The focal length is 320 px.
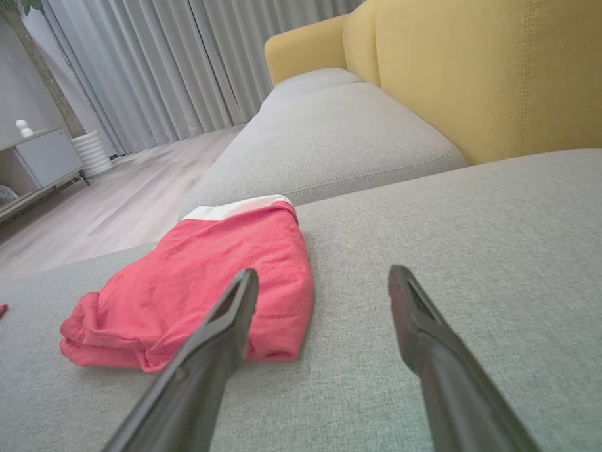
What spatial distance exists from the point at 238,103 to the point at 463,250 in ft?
11.808

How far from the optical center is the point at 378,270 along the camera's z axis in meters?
0.238

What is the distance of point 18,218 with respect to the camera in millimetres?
2446

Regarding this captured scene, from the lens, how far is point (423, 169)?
540 millimetres

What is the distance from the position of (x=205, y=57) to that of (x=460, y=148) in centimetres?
330.4

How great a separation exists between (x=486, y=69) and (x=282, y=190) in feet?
1.261

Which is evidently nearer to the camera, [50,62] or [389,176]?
[389,176]

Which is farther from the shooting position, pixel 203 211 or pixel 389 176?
pixel 389 176

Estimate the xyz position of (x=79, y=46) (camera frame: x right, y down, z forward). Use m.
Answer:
(-2.136, -1.728, 3.290)

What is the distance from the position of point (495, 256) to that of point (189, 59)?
372.4cm

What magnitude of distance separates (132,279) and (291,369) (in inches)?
5.60

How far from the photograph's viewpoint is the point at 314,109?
1.011m

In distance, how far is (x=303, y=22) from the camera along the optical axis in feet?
10.398

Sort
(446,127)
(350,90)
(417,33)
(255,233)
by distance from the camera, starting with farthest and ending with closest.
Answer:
(350,90) > (417,33) > (446,127) > (255,233)

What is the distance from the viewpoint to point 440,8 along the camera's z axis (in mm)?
660

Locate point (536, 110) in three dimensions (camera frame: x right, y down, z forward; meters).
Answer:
(0.348, -0.171, 0.466)

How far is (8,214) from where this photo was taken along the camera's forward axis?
2514 millimetres

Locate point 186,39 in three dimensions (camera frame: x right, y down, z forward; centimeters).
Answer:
(-109.1, -177.6, 325.8)

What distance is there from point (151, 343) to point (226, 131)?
134.71 inches

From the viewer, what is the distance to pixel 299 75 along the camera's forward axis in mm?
2409

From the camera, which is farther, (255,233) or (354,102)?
(354,102)

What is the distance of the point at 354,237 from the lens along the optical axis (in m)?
0.289

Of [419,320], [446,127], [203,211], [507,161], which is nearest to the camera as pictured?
[419,320]
